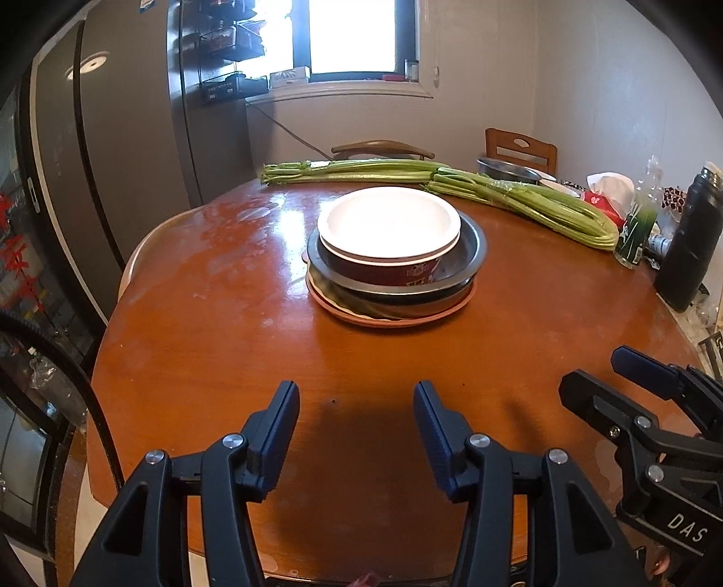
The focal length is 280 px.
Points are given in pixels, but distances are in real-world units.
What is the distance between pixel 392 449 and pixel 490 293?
7.64 inches

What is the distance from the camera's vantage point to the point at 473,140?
3.757ft

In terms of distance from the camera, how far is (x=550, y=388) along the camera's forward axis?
0.181 meters

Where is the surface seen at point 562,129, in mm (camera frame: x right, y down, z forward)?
(988, -903, 831)

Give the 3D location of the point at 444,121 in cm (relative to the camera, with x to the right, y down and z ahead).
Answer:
(43.1, -97.7, 109.4)

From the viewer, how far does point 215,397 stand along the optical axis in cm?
18.2

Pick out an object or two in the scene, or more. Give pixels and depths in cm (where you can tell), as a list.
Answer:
- pink plate (384, 323): 19.9 cm
- white-lined red bowl (389, 225): 20.6 cm
- green bottle (636, 235)
- black flask (691, 244)
- steel bowl (469, 252): 19.6 cm
- round wooden table (202, 324): 23.7 cm

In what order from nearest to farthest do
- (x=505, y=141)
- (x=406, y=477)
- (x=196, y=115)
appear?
(x=406, y=477), (x=196, y=115), (x=505, y=141)

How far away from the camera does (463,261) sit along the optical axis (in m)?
0.189

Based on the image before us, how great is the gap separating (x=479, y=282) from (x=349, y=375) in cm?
18.0

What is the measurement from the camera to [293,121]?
3.587 ft

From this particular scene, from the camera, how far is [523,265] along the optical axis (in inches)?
12.33

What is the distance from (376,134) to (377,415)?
4.525ft

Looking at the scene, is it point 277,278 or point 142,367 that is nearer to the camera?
point 142,367

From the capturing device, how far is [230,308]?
25.3cm

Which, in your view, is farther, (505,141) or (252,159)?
(252,159)

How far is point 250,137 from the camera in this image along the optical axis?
1113 millimetres

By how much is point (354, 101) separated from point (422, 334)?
132.5 cm
